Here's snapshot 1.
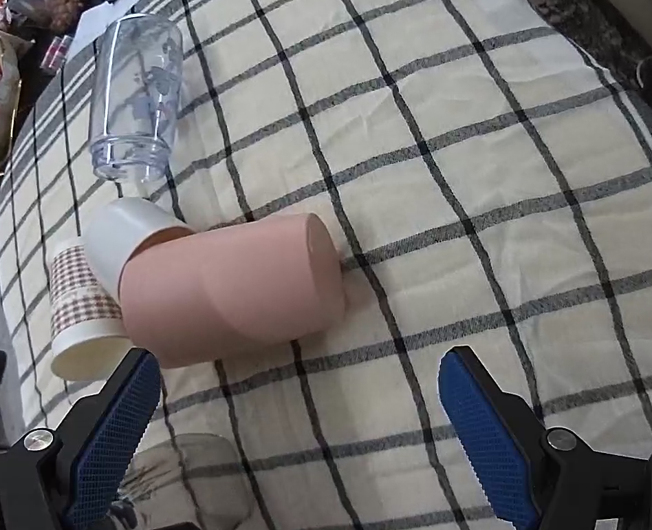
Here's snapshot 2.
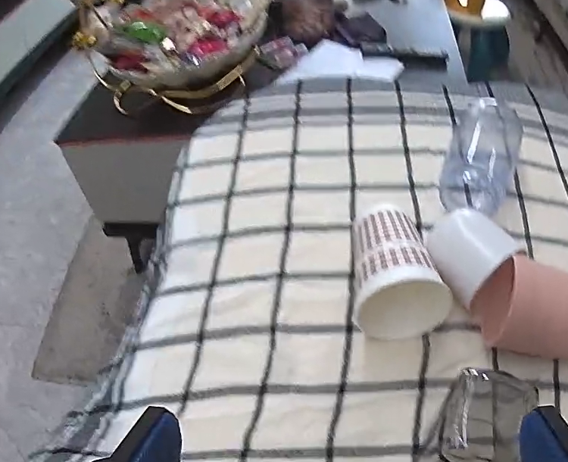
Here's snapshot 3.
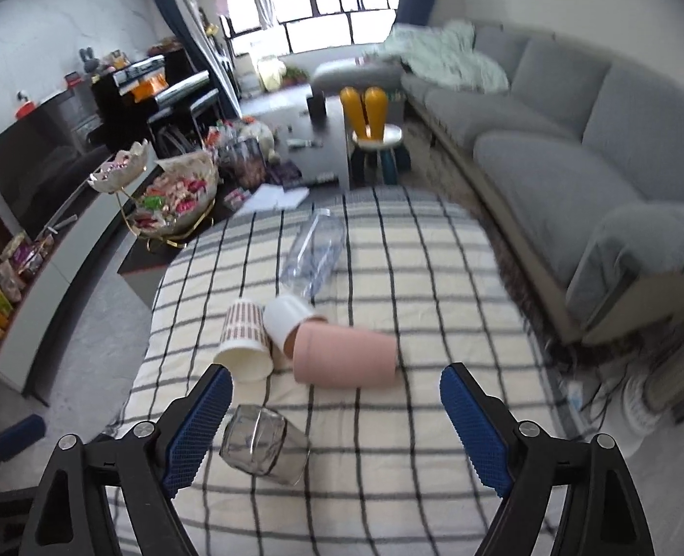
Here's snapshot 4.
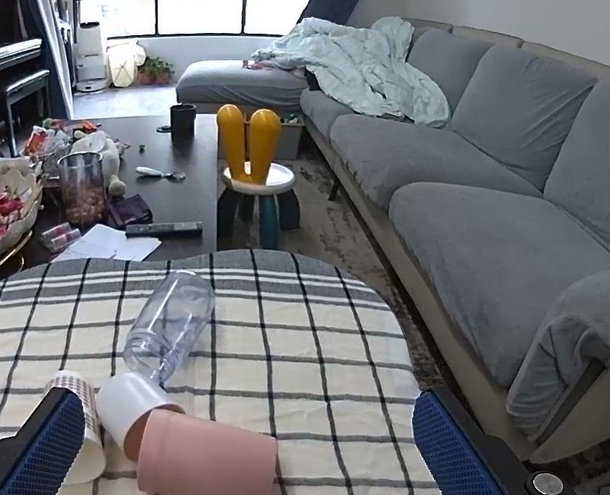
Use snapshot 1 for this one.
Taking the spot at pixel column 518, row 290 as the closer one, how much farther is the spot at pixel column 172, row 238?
3 cm.
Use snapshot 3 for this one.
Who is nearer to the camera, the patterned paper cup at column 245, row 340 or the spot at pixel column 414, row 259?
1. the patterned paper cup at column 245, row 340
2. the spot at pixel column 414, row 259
1
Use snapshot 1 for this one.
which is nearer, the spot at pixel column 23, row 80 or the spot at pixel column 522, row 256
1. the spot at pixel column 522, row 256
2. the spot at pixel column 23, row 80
1
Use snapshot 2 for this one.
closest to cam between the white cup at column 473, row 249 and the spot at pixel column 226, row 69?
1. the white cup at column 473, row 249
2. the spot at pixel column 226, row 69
1
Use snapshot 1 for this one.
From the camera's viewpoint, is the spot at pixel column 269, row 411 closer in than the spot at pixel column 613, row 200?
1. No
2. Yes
1
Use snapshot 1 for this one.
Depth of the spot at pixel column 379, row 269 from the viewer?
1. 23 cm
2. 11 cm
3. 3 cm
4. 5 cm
1
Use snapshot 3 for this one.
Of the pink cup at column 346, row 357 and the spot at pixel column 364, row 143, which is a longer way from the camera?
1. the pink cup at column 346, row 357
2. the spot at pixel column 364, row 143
2
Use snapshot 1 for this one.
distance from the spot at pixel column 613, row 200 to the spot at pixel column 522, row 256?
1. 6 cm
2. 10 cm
1
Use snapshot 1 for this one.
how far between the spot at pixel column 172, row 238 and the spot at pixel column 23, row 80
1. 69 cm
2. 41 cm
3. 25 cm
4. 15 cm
1
